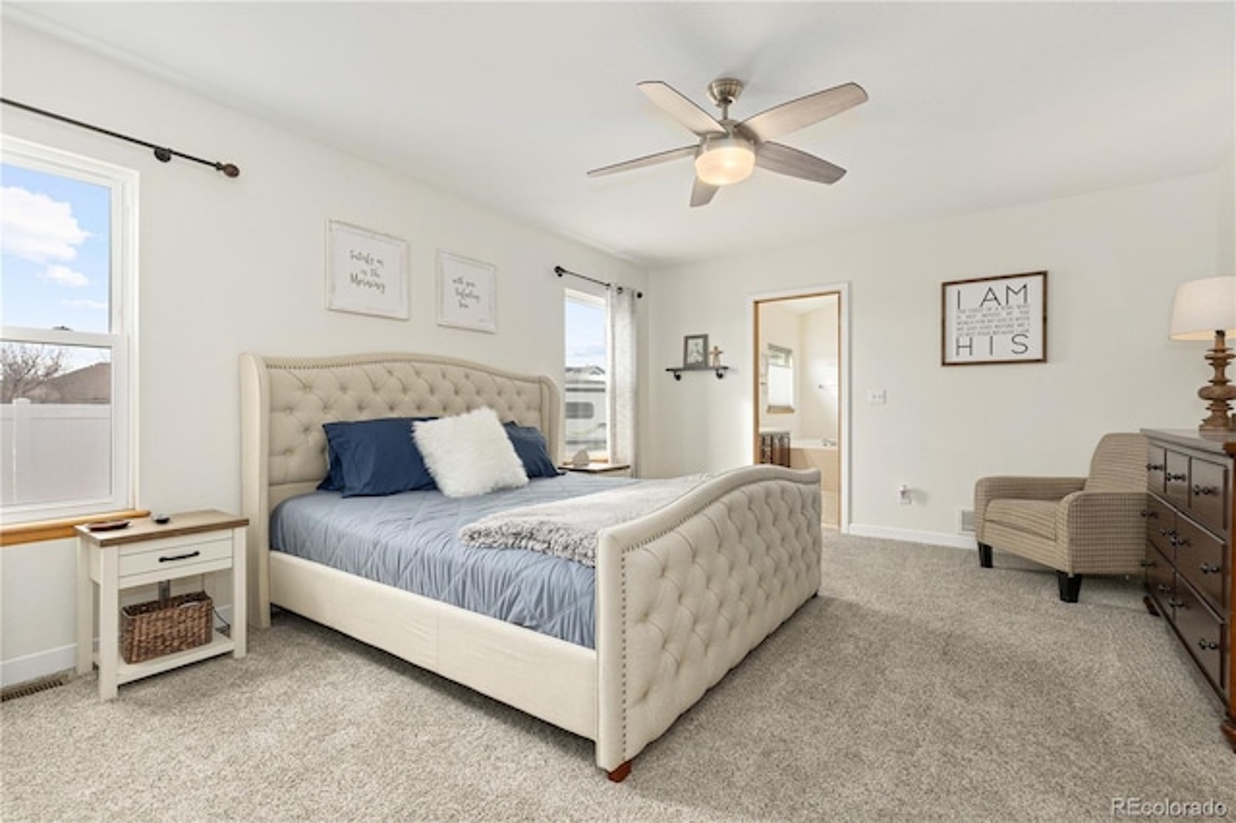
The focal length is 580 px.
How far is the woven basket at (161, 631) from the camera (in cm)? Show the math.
Edges: (119, 636), (214, 615)
True size ≈ 36.8 cm
Size in the image = √((214 − 119)² + (636 − 615)²) = 97 px
Depth = focal length × true size / size in the image = 580 × 36.8 / 97 = 220.0 cm
